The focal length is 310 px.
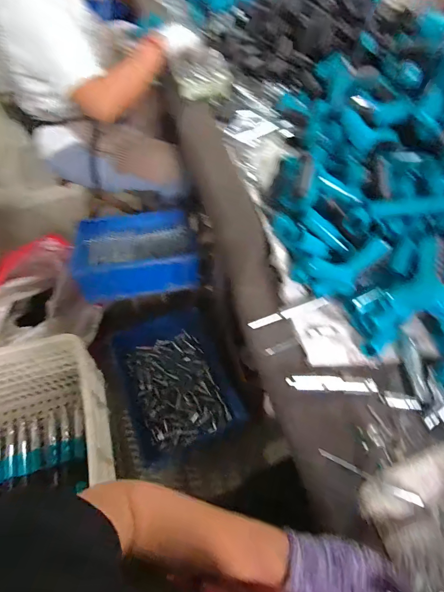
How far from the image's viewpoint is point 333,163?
625 millimetres

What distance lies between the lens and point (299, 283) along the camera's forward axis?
1.828 ft

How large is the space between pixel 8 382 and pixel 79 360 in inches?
10.24

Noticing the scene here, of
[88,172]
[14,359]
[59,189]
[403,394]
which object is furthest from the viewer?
[59,189]

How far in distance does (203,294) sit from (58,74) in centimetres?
82.2

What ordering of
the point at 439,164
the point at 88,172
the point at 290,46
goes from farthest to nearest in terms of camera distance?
the point at 88,172
the point at 290,46
the point at 439,164

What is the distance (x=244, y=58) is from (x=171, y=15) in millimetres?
653

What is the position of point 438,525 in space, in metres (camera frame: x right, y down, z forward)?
(0.270, 0.286, 0.388)

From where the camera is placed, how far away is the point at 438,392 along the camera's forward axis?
46.7cm

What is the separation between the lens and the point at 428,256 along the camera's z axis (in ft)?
1.566

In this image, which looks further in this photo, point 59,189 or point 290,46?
point 59,189

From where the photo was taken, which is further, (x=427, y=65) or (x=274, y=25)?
(x=274, y=25)

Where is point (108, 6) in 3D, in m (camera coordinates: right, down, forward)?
(-0.559, -1.429, 1.549)

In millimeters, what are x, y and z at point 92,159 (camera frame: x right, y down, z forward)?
(-421, -444, 1022)

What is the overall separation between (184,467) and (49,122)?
1.109 meters

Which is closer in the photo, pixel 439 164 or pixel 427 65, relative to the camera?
pixel 439 164

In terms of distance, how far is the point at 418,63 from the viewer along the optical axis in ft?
2.117

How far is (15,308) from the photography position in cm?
89.0

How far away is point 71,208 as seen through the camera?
1.512 meters

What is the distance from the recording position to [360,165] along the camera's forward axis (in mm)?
595

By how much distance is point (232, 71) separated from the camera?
0.885 metres

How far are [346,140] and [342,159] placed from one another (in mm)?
36

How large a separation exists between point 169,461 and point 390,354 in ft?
2.268
